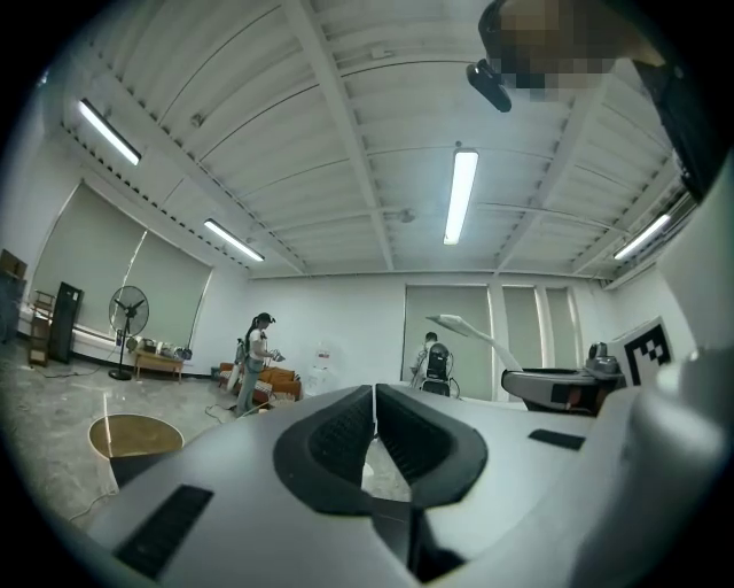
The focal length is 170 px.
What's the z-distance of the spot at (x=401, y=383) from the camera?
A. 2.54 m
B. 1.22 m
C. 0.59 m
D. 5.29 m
A.
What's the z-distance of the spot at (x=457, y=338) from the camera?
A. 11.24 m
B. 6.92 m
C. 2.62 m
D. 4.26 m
C.
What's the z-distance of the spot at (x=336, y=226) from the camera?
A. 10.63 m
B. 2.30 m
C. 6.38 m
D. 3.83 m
B.
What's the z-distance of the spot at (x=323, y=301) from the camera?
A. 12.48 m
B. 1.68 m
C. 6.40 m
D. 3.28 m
D.
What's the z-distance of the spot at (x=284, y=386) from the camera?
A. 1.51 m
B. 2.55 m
B.
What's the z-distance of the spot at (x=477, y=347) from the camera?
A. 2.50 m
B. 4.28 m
A.
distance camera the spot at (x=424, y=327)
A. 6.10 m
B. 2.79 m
B.
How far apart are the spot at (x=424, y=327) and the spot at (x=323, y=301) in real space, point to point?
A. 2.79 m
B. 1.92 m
B.
